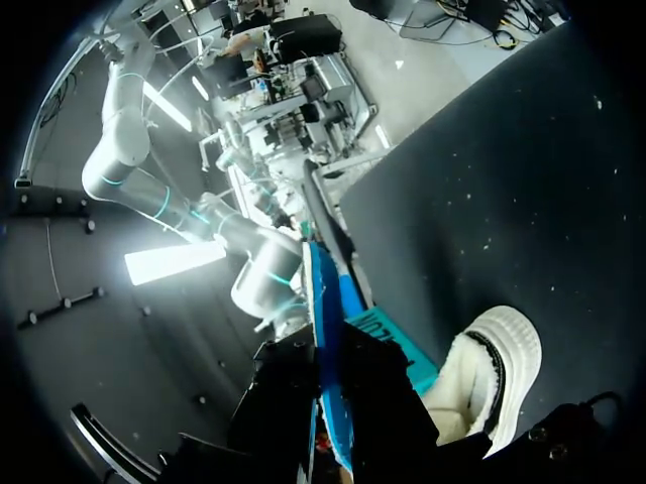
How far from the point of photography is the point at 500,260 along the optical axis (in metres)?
0.123

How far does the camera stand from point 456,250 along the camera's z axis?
178 millimetres

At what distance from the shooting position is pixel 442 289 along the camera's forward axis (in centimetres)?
23.0

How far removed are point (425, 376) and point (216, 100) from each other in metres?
6.087

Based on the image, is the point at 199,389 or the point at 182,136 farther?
the point at 182,136

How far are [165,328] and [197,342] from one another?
0.713 m

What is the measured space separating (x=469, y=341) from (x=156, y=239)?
340.4 centimetres

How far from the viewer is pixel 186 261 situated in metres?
2.050

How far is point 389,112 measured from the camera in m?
1.304

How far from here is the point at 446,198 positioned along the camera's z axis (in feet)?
0.544

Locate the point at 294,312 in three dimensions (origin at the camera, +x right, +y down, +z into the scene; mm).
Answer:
(-65, 122, 387)

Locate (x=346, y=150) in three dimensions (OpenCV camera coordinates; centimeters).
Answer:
(23.0, -124.1, 252.7)

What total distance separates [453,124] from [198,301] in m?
3.979

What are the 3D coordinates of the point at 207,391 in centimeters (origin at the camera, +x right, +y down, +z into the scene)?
(-187.4, 222.9, 233.5)

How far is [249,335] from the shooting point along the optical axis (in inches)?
177.62

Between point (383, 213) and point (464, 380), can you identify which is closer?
point (464, 380)

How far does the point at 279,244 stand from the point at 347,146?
2.347m

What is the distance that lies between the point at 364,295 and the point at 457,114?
4.652 ft

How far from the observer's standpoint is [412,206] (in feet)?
0.773

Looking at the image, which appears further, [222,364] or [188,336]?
[222,364]

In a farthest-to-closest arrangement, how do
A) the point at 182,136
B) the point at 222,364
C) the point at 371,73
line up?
the point at 182,136 > the point at 222,364 > the point at 371,73

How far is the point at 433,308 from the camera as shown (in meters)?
0.271

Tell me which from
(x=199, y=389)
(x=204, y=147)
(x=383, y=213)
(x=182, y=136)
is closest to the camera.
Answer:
(x=383, y=213)
